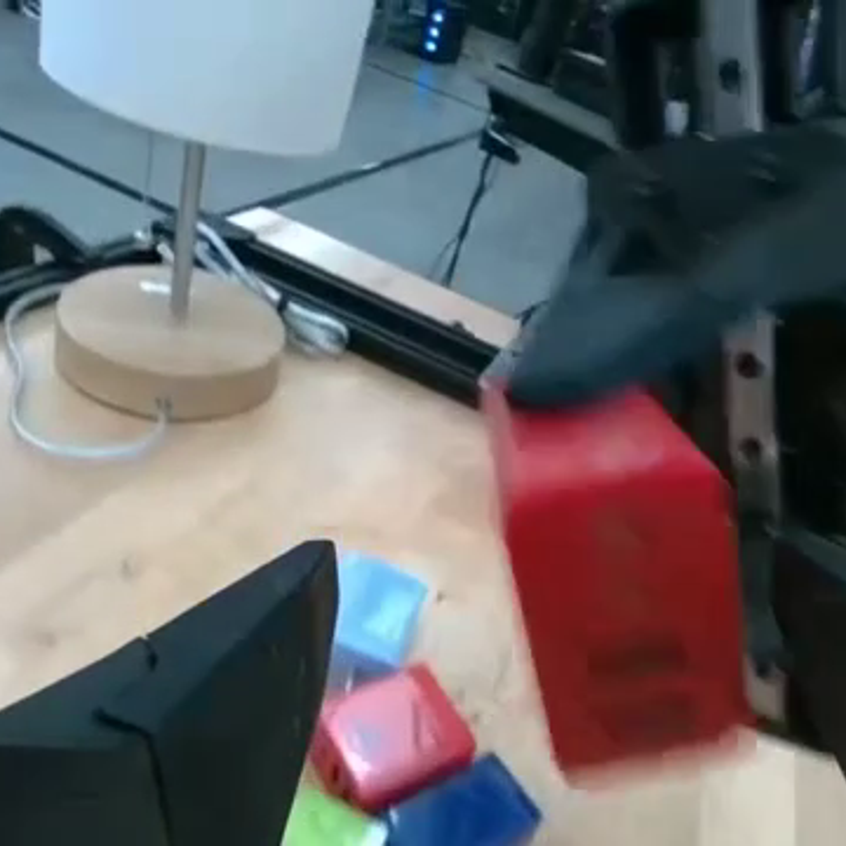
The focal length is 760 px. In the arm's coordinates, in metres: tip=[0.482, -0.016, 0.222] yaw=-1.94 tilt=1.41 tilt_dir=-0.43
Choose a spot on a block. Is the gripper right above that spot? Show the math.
Block: pixel (621, 576)
Spot straight below the gripper: (551, 563)
Gap right in the image ≈ 0.005 m
Gap up in the image ≈ -0.012 m
Image right, in the arm's axes = (cos(yaw), sin(yaw)) = (cos(-1.94), sin(-1.94)) = (-0.361, -0.933)
Image up, in the arm's axes = (-sin(yaw), cos(yaw)) = (0.933, -0.361)
Move = gap right × image right + gap up × image up = 0.005 × (-0.361, -0.933) + (-0.012) × (0.933, -0.361) = (-0.013, 0.000) m
Goal = tip + move = (0.482, -0.016) + (-0.013, 0.000) = (0.469, -0.016) m
Distance to move = √((-0.013)² + 0.000²) = 0.013 m
Lined up (within 0.02 m)? 0.013 < 0.02, so yes
